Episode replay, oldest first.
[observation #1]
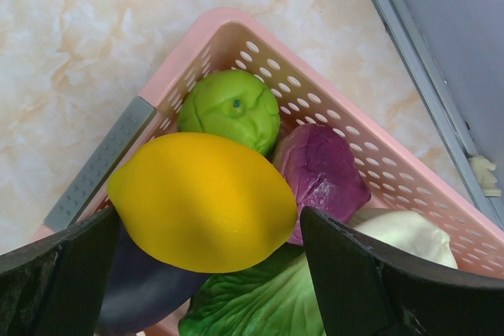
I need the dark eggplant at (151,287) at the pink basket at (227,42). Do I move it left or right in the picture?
Right
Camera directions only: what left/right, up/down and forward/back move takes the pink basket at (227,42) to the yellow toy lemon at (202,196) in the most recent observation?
1.1 cm to the left, 8.0 cm down, 4.8 cm back
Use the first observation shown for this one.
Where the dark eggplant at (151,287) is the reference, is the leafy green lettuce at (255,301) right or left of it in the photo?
Right
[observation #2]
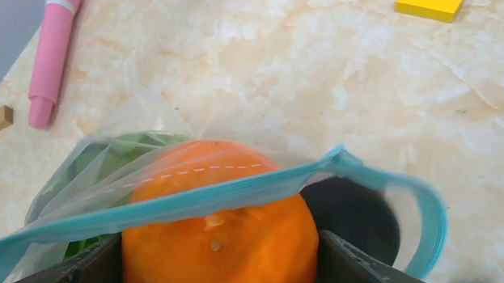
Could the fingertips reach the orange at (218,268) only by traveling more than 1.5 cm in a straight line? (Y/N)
Y
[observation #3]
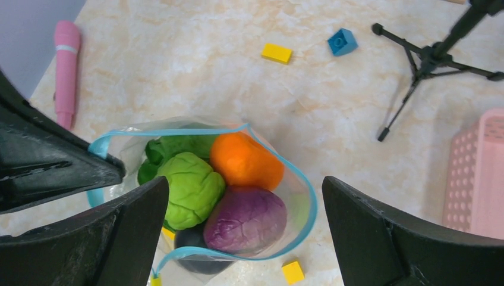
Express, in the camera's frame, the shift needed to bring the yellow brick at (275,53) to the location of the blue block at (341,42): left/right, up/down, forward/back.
10.6 cm to the right, 0.8 cm up, 3.2 cm back
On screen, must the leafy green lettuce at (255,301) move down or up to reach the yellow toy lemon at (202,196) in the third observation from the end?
Up
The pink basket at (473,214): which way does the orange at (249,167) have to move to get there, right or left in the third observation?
Right
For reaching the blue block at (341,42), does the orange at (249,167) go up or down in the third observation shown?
Up
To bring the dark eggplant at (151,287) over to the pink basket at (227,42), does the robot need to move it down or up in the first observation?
Up
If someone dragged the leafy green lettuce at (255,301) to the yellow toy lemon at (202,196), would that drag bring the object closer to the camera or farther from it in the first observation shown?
Closer
